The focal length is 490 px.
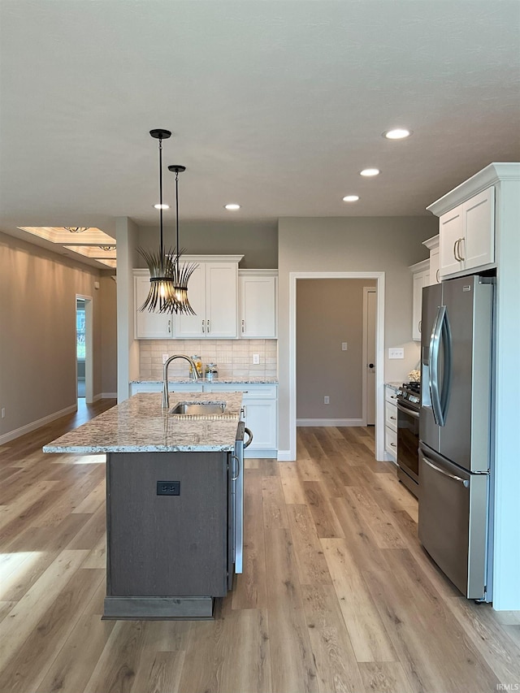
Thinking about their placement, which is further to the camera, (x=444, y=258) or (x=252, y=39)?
(x=444, y=258)

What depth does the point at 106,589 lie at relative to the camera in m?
2.76

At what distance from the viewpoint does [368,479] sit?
485 centimetres

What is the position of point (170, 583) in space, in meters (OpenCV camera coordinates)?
(-0.46, 1.23, 2.51)

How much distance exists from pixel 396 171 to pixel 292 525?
2.89 metres

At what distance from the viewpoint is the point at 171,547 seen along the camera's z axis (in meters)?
2.50

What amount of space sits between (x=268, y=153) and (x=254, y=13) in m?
1.54

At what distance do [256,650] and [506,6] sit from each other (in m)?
2.90

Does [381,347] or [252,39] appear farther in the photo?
[381,347]

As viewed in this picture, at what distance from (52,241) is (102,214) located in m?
2.03

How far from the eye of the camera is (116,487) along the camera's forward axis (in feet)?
8.15

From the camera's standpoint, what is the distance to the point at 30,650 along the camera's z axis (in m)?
2.23

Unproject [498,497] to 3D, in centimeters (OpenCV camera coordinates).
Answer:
(126, 80, 257)

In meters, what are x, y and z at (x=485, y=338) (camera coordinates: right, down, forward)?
(1.20, -0.04, 2.59)

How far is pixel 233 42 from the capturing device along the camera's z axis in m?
2.09

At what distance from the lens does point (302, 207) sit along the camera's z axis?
16.4 feet

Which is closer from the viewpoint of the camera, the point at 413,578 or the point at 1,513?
the point at 413,578

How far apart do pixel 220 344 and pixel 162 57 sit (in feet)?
13.0

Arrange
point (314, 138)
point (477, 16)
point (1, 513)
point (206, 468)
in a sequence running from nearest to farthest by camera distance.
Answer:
point (477, 16) < point (206, 468) < point (314, 138) < point (1, 513)

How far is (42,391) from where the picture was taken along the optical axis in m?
7.47

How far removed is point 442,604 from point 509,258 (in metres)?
1.89

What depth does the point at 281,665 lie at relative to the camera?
2139mm

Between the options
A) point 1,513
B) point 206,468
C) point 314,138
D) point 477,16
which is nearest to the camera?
point 477,16
